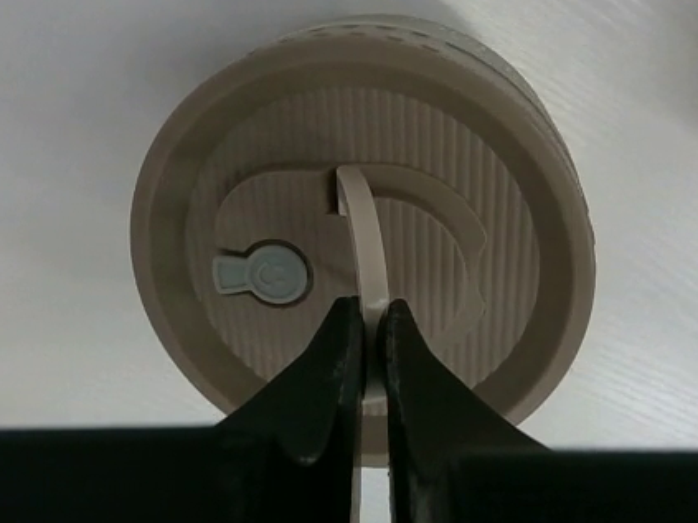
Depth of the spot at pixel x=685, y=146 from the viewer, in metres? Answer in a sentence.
It's 0.228 m away.
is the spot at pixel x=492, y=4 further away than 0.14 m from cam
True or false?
True.
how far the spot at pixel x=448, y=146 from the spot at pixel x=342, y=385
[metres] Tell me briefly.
Somewhere around 0.070 m.
